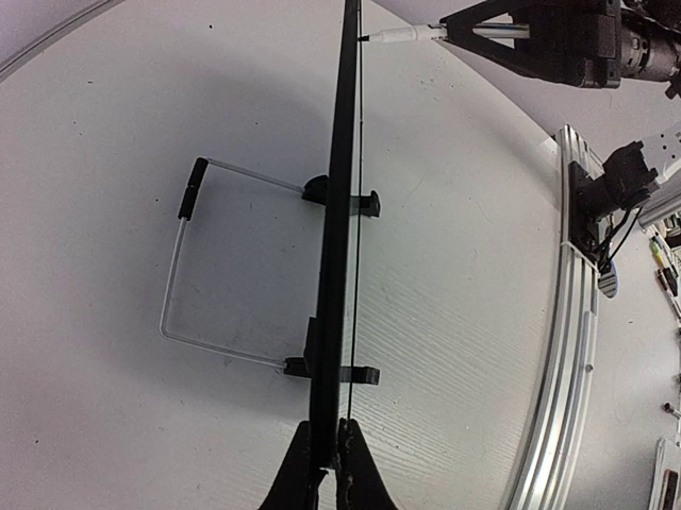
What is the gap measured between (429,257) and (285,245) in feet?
0.484

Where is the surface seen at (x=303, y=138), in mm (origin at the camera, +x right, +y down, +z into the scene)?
(-29, -113, 358)

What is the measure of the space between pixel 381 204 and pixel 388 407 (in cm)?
19.5

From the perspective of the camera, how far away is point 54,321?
0.701 feet

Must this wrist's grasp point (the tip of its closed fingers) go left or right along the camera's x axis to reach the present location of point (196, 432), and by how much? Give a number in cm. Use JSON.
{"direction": "left", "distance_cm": 9.8}

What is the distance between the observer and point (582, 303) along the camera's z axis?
420mm

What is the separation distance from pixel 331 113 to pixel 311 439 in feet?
1.200

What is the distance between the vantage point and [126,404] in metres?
0.214

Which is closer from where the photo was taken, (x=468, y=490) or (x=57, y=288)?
(x=57, y=288)

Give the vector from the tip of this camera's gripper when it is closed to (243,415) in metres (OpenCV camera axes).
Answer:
(-0.066, 0.071, 0.149)

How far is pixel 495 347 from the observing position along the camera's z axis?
0.348m

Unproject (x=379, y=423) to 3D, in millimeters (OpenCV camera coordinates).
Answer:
(39, 145, 275)

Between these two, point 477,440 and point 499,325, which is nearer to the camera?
point 477,440

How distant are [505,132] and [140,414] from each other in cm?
59.7

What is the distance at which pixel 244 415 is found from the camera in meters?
0.243

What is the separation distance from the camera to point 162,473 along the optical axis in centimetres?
20.4

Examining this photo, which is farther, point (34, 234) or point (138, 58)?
point (138, 58)

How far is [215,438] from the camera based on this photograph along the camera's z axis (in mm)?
229

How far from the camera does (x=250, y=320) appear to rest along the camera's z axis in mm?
272

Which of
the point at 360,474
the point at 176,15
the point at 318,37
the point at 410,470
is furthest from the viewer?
the point at 318,37

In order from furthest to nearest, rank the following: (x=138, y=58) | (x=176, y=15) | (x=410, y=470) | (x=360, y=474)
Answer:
(x=176, y=15)
(x=138, y=58)
(x=410, y=470)
(x=360, y=474)

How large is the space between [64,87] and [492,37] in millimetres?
393

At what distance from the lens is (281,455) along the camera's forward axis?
240mm

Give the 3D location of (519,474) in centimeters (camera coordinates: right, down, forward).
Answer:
(20.1, 24.2, 30.0)

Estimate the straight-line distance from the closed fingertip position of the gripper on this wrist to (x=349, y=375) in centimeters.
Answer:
18.3

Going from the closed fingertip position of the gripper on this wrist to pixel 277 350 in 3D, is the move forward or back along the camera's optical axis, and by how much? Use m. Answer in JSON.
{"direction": "forward", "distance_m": 0.177}

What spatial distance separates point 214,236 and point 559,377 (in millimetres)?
408
